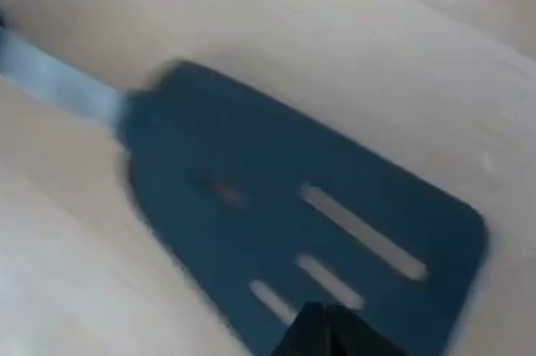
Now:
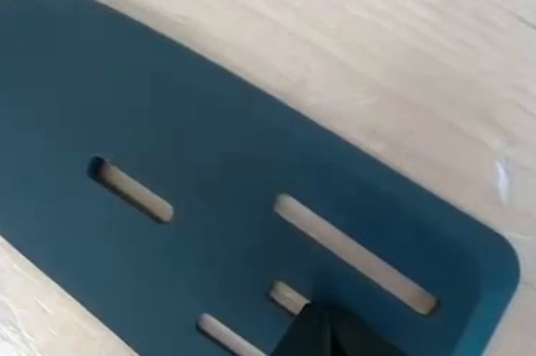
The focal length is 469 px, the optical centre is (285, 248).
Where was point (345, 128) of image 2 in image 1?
[386, 137]
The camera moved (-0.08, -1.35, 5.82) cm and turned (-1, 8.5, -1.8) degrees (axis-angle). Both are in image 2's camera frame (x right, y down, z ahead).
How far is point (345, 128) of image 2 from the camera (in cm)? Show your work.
Same point in image 1: (386, 137)
Lens distortion: small
Corrected for the turn = (386, 137) rotated by (1, -8.5, 1.8) degrees = (319, 133)
Shift in x = 319 − 345 = -26 px
Pixels from centre = 319 − 285 = 34 px
Depth = (focal length × move right − pixels from centre × move ahead) / shift = (469 × (-0.08) − 34 × 5.82) / (-26) = (-37.52 − 197.88) / (-26) = -235.4 / (-26) = 9.1 cm
